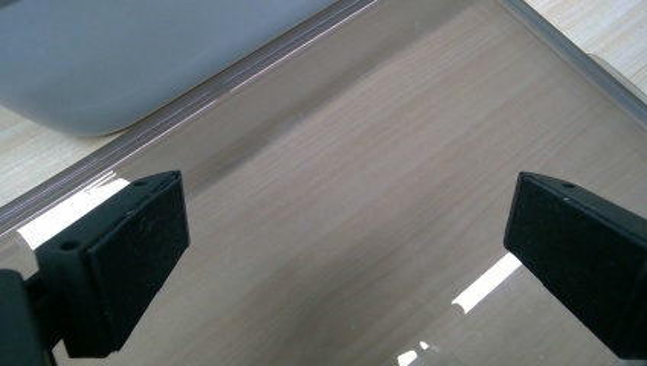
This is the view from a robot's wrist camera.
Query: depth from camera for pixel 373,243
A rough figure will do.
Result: 14 centimeters
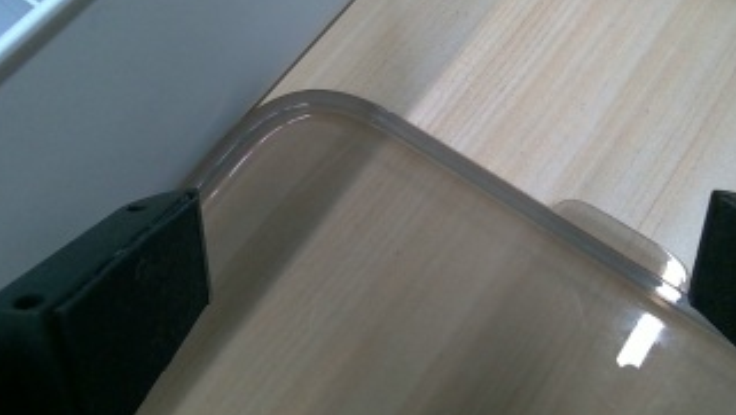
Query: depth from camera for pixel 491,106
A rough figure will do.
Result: 16 centimeters
